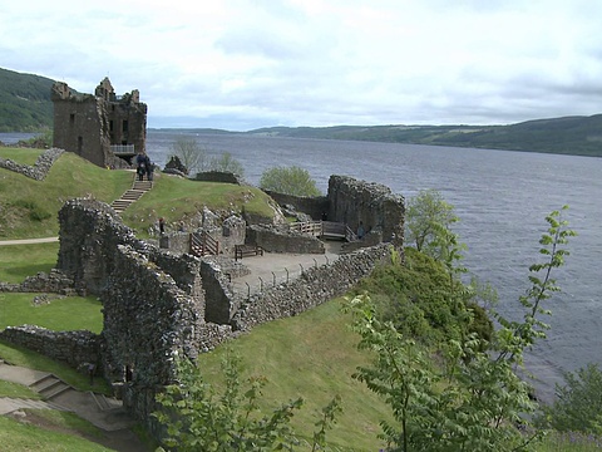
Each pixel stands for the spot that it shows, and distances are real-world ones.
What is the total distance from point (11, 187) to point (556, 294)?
53378mm

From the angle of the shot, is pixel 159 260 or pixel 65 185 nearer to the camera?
pixel 159 260

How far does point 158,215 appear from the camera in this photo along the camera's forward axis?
48358 millimetres

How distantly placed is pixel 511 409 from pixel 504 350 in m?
1.07

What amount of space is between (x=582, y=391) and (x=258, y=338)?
19.9 m

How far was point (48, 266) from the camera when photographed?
37848 millimetres

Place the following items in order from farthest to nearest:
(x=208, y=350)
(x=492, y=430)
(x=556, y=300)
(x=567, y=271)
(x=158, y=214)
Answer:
1. (x=567, y=271)
2. (x=556, y=300)
3. (x=158, y=214)
4. (x=208, y=350)
5. (x=492, y=430)

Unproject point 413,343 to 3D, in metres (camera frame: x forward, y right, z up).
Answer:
(10.41, 1.87, -1.95)

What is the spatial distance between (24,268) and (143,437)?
21719mm

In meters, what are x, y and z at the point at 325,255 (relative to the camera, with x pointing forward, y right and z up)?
(46.63, 1.83, -2.21)

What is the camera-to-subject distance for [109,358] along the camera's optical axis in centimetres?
2374

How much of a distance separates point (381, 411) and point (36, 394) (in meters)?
12.8

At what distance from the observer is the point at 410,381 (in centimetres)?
1043

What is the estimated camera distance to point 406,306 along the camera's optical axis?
116 ft

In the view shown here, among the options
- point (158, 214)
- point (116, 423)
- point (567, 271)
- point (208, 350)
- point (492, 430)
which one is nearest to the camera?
point (492, 430)

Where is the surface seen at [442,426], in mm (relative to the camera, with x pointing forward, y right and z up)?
(9959, 2248, -3189)

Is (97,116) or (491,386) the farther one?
(97,116)

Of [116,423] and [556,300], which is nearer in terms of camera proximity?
[116,423]

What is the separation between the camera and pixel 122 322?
22.9 metres

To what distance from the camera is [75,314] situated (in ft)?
97.6

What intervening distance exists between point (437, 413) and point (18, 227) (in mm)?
41867

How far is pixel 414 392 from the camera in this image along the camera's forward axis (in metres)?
9.83

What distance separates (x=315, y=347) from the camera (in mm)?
28670
